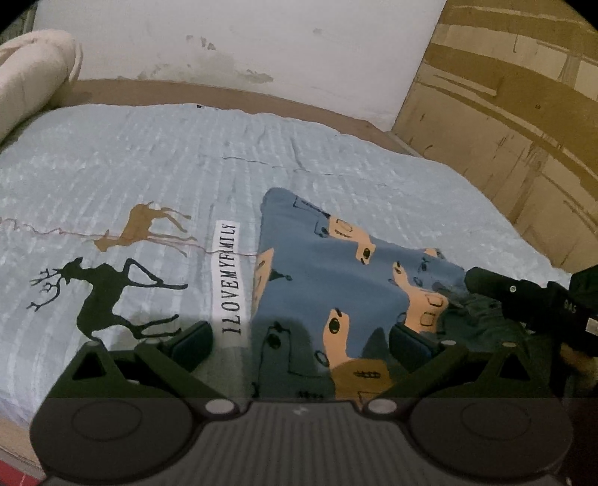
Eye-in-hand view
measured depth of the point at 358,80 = 124 centimetres
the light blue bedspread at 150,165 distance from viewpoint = 30 centimetres
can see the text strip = yes
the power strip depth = no power strip in view
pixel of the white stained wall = 232,45
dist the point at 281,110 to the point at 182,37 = 69 centimetres
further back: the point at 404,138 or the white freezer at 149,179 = not in this picture
